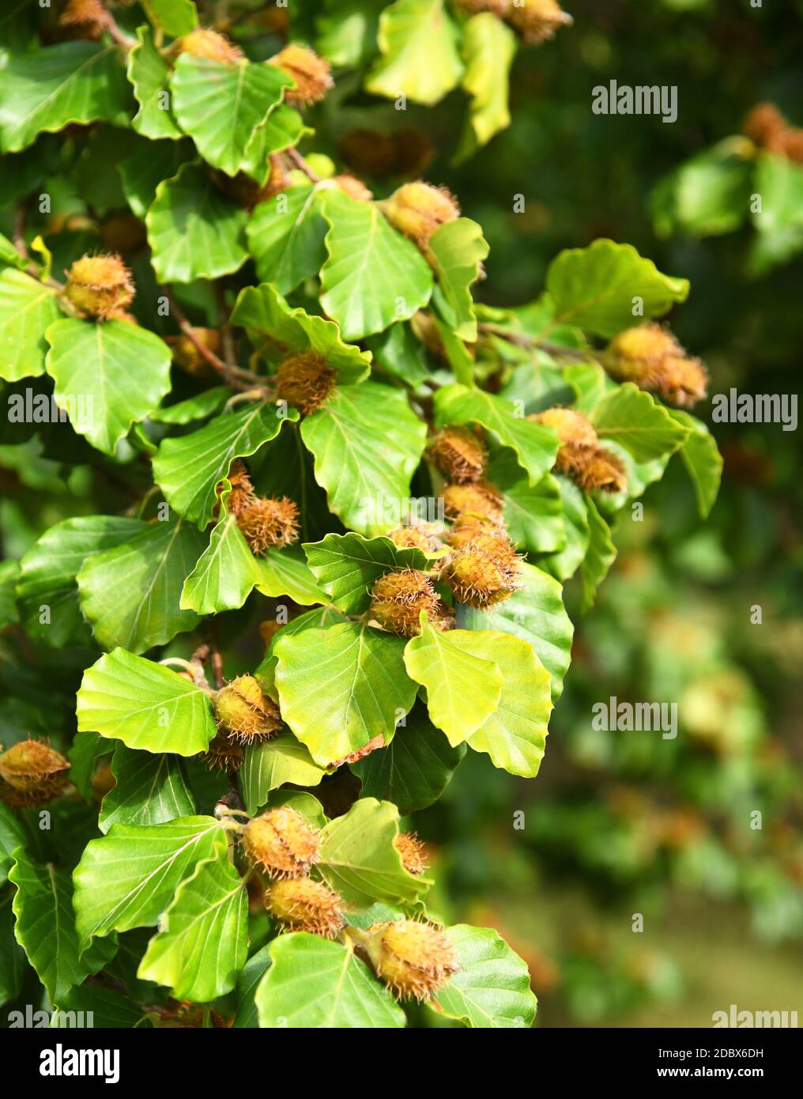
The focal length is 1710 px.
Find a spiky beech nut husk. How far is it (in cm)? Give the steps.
Pixel: (412, 957)
Opposite edges: (367, 933), (448, 977)
Size in pixels = √((448 - 367)² + (977 - 933)²) = 92 px
True size ≈ 2.5 cm
Distance = focal length × true size / size in pixels = 1710 × 2.5 / 92 = 46.5 cm
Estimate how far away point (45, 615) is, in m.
0.55
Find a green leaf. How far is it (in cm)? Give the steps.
Pixel: (201, 934)
Opposite edges: (178, 999), (228, 859)
Size in pixels = √((228 - 178)² + (999 - 859)²) = 149 px
True size ≈ 3.9 cm
Distance = focal length × true size / size in pixels = 1710 × 3.9 / 149 = 44.8 cm
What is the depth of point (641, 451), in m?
0.56
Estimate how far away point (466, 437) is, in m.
0.53
